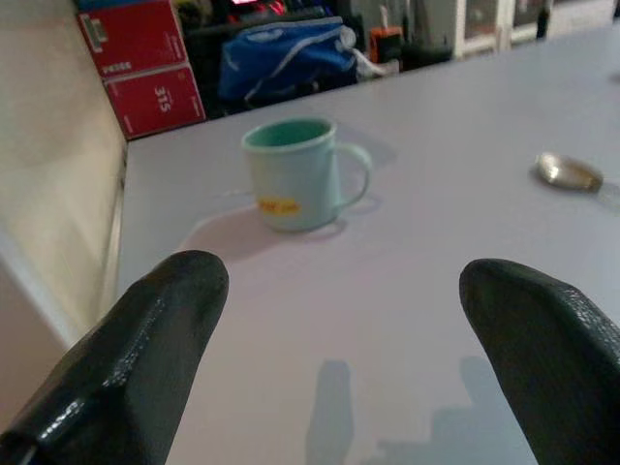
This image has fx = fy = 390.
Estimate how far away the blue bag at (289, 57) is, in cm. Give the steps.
True span ≈ 28.2 cm
Edges: (222, 66), (351, 50)
Apparent span = √((351 − 222)² + (66 − 50)²) = 130 px
Depth = focal length × true span / apparent span = 390 × 28.2 / 130 = 84.6 cm
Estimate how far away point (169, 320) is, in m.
0.069
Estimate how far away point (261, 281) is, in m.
0.292
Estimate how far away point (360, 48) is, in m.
0.953
